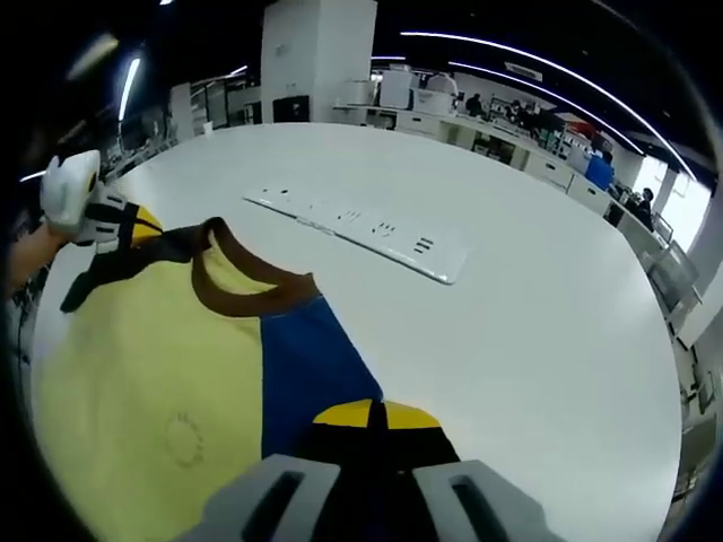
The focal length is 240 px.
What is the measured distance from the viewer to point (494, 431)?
11.3 cm

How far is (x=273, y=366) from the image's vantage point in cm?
12.7

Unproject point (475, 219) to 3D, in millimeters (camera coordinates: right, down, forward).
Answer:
(134, -93, 282)

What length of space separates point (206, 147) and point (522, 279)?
1.044 meters

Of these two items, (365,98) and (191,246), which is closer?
(191,246)

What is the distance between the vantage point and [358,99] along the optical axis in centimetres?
164.9

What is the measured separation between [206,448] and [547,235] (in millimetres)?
450

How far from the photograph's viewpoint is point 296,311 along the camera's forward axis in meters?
0.156

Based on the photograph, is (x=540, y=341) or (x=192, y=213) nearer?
(x=540, y=341)

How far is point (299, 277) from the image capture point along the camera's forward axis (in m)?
0.178

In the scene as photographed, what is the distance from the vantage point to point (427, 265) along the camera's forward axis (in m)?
0.208

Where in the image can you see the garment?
(158, 374)

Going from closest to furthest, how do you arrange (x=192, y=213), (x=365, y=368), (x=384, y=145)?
1. (x=365, y=368)
2. (x=192, y=213)
3. (x=384, y=145)

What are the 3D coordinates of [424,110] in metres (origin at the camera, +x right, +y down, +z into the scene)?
(0.418, -1.481, 1.505)

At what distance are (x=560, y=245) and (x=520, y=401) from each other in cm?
27.9

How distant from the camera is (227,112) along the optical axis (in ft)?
12.837

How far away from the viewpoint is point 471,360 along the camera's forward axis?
14.7cm

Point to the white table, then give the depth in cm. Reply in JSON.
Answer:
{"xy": [532, 339], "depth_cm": 16.0}

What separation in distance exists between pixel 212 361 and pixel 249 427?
0.168ft
